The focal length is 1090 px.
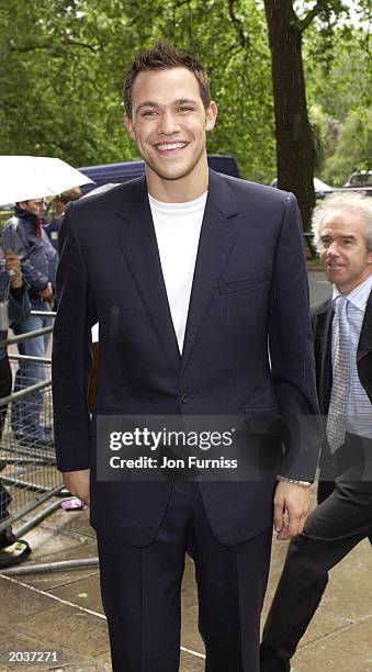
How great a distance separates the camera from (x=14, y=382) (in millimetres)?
6781

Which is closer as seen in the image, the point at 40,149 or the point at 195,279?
the point at 195,279

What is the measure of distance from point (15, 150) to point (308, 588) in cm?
2910

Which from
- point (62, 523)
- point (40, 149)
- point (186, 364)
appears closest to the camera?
point (186, 364)

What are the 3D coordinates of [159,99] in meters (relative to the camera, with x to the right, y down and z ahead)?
(-0.07, -0.63, 2.90)

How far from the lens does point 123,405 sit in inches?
115

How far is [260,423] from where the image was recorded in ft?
9.81

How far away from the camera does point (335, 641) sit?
462cm

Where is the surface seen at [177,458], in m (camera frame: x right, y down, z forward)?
(-0.02, 0.33, 2.94)

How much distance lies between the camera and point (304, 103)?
57.0 ft

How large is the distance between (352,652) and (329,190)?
25.9 metres

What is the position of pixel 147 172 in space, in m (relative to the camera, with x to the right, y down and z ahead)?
(-0.11, -0.45, 3.00)

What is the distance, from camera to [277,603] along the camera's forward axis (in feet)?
13.2

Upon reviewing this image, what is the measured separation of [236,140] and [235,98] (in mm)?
2562

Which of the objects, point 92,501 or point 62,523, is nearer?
point 92,501

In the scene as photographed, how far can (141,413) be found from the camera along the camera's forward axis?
115 inches

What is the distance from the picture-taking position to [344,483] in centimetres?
407

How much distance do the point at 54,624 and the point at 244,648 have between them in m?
2.05

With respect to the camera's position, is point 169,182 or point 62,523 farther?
point 62,523

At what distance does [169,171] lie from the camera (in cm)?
290

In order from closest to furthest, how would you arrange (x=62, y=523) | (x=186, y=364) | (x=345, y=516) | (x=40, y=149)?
(x=186, y=364)
(x=345, y=516)
(x=62, y=523)
(x=40, y=149)

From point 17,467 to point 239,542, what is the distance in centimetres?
398

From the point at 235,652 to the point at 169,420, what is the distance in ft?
2.22
